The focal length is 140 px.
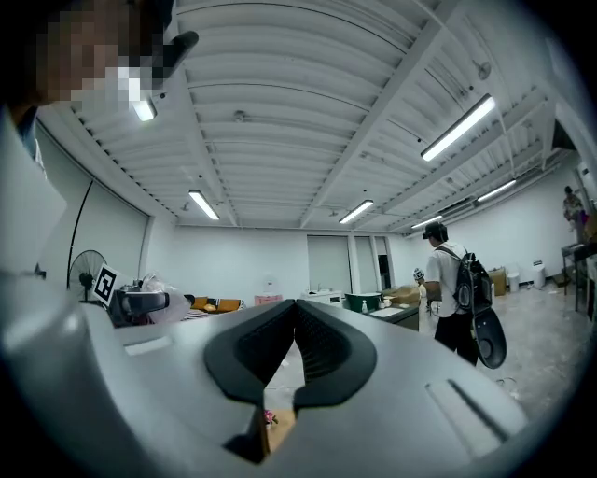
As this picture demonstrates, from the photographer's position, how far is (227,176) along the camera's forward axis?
2202 mm

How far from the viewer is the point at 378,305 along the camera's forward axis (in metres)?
1.74

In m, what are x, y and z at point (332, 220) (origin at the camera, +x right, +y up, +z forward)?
(1.147, 0.442, 4.436)

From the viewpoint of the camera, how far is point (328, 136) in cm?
155.1

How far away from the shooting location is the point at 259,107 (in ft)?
3.81

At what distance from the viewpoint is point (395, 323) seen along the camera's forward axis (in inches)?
50.46

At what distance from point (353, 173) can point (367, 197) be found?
3.403ft

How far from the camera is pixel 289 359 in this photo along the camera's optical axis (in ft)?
5.72

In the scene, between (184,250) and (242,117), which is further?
(184,250)

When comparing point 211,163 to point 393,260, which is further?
point 393,260

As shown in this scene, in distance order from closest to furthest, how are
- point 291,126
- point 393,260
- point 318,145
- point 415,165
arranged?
point 291,126 < point 318,145 < point 415,165 < point 393,260

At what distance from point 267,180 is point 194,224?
303.0 cm

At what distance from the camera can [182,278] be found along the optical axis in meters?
3.41

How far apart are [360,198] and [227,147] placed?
2.82 meters

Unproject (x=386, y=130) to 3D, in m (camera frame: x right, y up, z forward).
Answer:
(1.135, 1.318, 1.362)

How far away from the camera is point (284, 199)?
3.05 meters

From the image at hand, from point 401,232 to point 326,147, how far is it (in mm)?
5587

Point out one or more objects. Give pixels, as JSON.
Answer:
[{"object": "dark backpack", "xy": [477, 281]}]
